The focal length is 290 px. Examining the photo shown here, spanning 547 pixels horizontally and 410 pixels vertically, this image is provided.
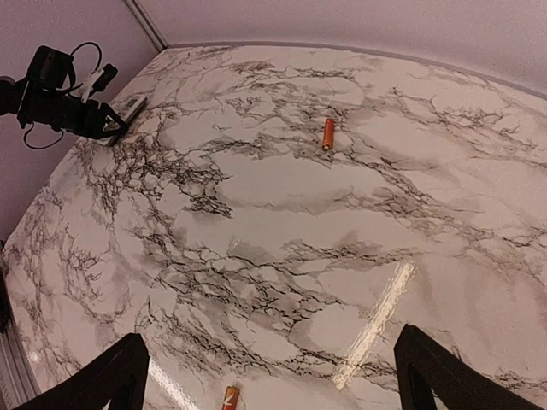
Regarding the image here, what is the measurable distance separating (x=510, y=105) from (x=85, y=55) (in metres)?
0.907

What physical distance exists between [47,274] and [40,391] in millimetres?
200

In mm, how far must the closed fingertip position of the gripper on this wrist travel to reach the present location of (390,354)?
158

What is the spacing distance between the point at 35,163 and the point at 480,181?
2.866ft

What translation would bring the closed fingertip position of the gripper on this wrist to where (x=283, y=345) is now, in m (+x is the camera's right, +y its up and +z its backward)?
(0.012, -0.071, -0.140)

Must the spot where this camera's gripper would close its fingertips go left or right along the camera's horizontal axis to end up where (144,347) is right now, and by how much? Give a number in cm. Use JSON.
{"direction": "left", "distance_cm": 4.8}

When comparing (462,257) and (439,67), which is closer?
(462,257)

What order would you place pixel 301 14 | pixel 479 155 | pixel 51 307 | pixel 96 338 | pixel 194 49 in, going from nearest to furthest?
pixel 479 155 < pixel 96 338 < pixel 51 307 < pixel 301 14 < pixel 194 49

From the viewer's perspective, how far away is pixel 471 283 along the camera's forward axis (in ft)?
0.659

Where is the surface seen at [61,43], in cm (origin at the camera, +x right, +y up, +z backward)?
(-52.7, 40.9, -55.4)

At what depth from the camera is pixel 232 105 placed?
43.5 centimetres

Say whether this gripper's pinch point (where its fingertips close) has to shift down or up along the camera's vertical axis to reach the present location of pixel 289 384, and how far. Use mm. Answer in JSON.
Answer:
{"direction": "down", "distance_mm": 100}

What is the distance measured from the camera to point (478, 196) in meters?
0.234

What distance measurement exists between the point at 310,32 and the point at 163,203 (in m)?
0.389

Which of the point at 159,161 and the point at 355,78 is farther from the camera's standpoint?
the point at 159,161

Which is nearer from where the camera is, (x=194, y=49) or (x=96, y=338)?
(x=96, y=338)

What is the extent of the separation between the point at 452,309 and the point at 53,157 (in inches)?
33.14

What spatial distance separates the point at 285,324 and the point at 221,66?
47.4cm

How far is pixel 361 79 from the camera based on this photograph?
0.370 meters

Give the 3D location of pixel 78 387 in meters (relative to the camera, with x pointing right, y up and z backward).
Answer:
(-0.050, -0.049, -0.056)

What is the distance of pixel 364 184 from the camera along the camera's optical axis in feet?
0.943

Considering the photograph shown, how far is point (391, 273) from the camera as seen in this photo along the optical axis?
23.3 centimetres

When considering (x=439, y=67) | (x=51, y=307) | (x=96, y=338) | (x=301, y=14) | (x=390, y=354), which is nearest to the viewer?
(x=390, y=354)

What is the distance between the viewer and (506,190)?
224 mm

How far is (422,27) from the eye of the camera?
1.085 feet

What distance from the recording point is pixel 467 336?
18.2 centimetres

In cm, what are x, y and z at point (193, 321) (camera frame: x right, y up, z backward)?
(-7.3, -11.9, -27.3)
